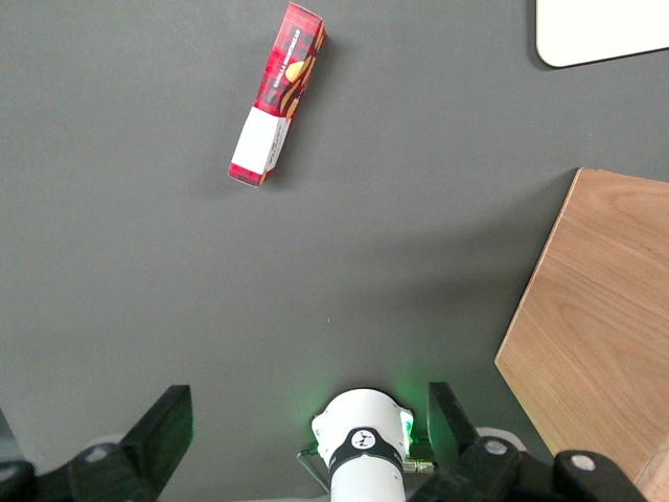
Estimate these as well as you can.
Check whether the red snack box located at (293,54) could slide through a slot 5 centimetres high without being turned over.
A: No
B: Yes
A
